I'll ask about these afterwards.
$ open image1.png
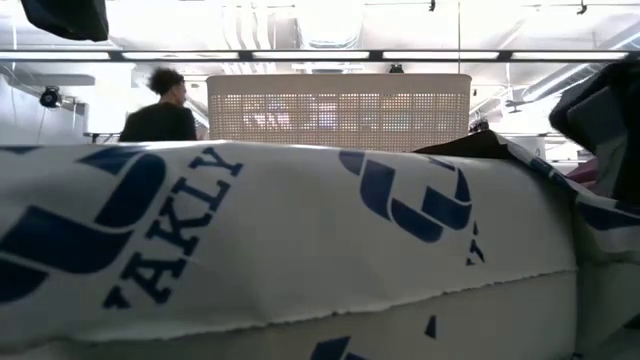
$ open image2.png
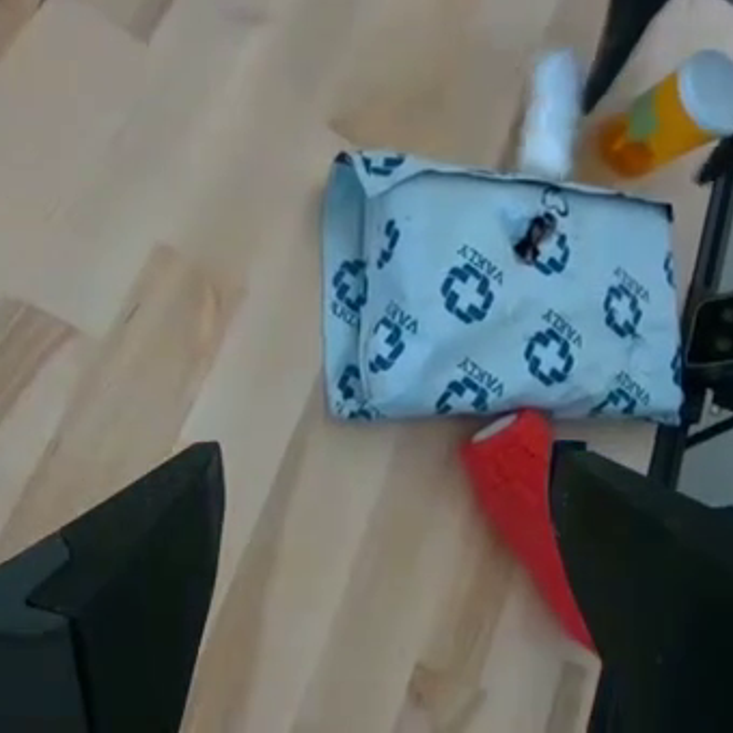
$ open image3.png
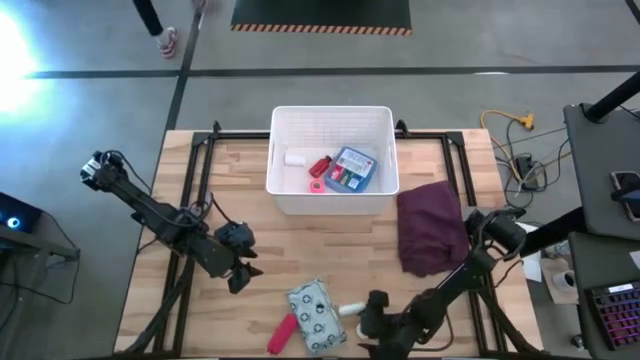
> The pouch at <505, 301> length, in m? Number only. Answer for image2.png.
0.187
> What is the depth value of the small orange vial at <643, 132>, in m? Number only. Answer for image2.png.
0.400
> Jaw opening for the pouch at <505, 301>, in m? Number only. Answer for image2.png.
0.110
